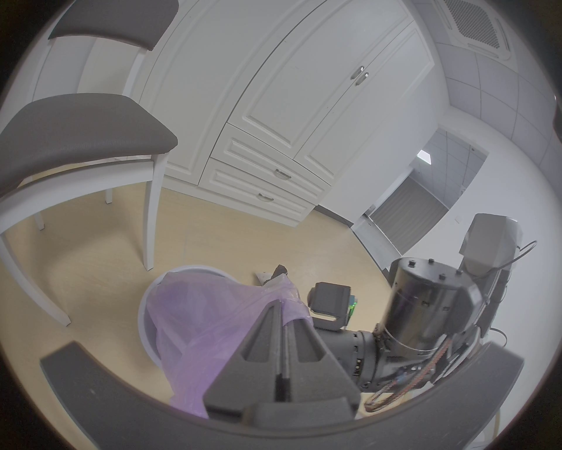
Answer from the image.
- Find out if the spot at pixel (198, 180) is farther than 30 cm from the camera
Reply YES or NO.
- YES
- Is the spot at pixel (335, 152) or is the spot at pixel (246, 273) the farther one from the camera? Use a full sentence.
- Seen from the camera, of the spot at pixel (335, 152) and the spot at pixel (246, 273) the further one is the spot at pixel (335, 152).
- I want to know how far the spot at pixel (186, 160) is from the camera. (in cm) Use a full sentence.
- The camera depth at the spot at pixel (186, 160) is 62.7 cm.
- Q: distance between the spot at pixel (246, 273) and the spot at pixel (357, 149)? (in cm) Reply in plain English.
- Straight-line distance, the spot at pixel (246, 273) to the spot at pixel (357, 149): 99.1 cm.
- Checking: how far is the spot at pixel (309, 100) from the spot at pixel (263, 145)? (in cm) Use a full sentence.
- Measured in 3D, the distance from the spot at pixel (309, 100) to the spot at pixel (263, 145) is 31.6 cm.
